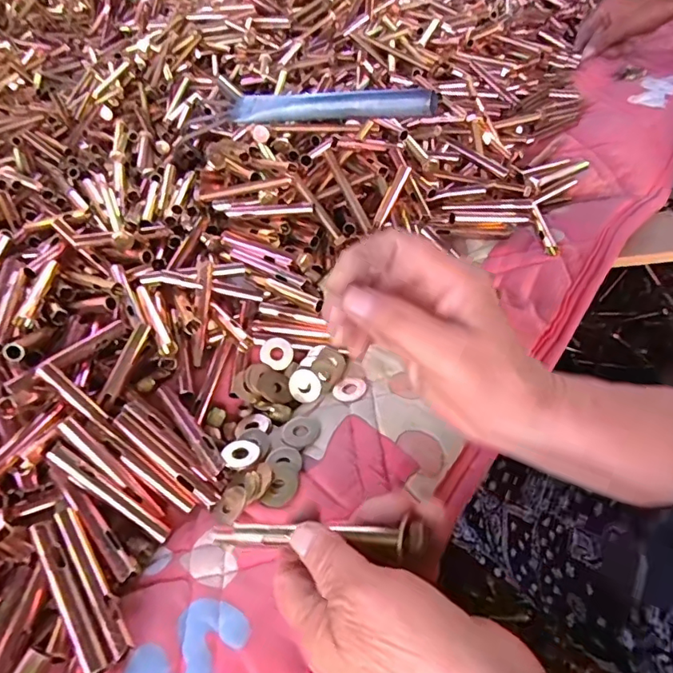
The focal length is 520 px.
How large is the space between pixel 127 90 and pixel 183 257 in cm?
43.1

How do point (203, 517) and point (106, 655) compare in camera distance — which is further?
point (203, 517)

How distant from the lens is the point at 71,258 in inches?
18.35

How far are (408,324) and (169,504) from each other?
7.76 inches

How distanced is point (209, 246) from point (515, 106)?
433 millimetres

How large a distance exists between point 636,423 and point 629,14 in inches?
32.29

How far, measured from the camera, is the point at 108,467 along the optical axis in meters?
0.32

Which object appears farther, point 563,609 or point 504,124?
point 504,124

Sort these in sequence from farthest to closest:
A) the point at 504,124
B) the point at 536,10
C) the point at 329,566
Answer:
the point at 536,10 > the point at 504,124 > the point at 329,566

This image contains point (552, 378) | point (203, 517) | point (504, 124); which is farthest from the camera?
point (504, 124)

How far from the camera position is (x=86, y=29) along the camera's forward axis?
3.421 ft

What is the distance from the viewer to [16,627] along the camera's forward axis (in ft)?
0.85

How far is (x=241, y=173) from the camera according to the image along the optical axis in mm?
493

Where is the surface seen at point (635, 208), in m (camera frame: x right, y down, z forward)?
(0.295, -0.126, 0.502)

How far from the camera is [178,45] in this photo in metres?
0.79

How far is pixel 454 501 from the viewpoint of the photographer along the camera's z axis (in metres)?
0.32

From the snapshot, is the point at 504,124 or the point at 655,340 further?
the point at 655,340

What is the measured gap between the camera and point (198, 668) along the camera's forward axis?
0.833 feet

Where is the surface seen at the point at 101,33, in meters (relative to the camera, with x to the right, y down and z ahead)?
(-0.450, -0.578, 0.976)

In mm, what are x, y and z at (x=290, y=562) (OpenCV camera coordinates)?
(-21, 105, 244)

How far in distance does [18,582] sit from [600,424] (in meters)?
0.30

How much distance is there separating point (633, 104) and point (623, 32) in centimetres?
24.4

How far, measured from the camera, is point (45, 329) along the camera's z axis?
1.285ft
